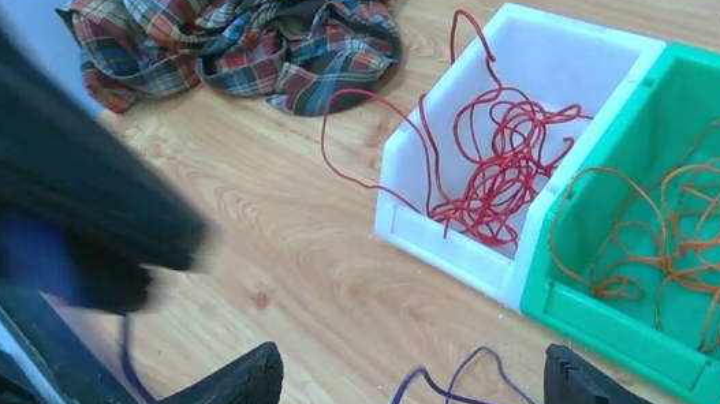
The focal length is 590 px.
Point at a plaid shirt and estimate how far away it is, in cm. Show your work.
Pixel: (246, 12)
Edges: (73, 38), (399, 38)
Size in the image = 399 - 73 = 326 px
True size ~ 30.4 cm
Depth = focal length * true size / size in the image = 590 * 30.4 / 326 = 55.0 cm
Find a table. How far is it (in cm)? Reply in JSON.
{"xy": [302, 272], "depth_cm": 44.8}
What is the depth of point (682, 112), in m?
0.37
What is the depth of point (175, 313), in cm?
46.3
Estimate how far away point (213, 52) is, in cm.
54.7
